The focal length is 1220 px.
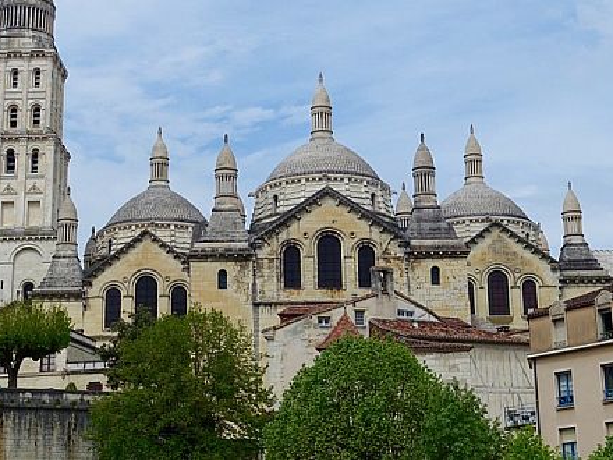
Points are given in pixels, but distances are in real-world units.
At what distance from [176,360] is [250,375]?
2.60 metres

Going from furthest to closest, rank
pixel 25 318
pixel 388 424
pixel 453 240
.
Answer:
pixel 453 240 → pixel 25 318 → pixel 388 424

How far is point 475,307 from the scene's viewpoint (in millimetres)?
64740

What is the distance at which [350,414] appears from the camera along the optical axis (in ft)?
105

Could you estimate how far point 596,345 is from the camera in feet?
103

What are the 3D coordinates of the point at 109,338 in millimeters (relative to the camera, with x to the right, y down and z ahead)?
(-10688, 5864, 66842)

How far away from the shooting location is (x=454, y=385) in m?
31.8

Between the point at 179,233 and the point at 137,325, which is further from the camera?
the point at 179,233

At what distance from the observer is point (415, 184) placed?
212ft

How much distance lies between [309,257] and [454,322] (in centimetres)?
1240

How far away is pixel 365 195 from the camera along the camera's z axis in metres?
72.0

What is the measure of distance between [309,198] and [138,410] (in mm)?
23364

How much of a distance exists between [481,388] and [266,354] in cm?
1574

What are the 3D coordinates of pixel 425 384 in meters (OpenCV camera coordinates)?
(3.20, 4.14, 32.66)

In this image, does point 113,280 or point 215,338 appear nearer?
point 215,338

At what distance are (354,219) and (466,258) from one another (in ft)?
19.7

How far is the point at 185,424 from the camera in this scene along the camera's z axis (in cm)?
4064

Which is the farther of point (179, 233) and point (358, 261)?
point (179, 233)

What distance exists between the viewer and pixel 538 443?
1075 inches

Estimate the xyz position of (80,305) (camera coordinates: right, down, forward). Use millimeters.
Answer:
(-12657, 4252, 69011)

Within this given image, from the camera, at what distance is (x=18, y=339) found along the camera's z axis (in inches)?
1954

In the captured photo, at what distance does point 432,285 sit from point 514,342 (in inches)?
816

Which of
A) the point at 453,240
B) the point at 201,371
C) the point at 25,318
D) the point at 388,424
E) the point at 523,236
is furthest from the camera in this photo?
the point at 523,236
